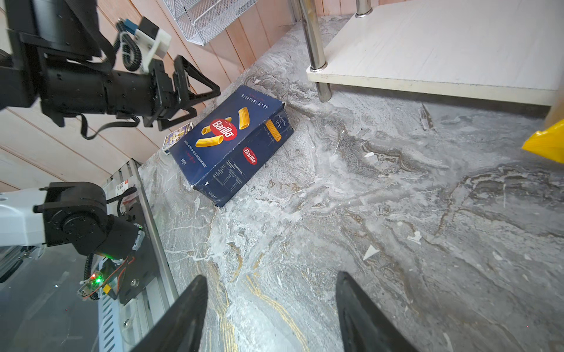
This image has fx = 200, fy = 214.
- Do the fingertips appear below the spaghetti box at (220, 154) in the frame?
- Yes.
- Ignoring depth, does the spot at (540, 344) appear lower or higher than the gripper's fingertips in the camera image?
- Lower.
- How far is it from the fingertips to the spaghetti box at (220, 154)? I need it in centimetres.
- 24.2 cm.
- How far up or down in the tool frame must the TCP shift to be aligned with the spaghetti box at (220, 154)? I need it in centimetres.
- Down 2.9 cm.
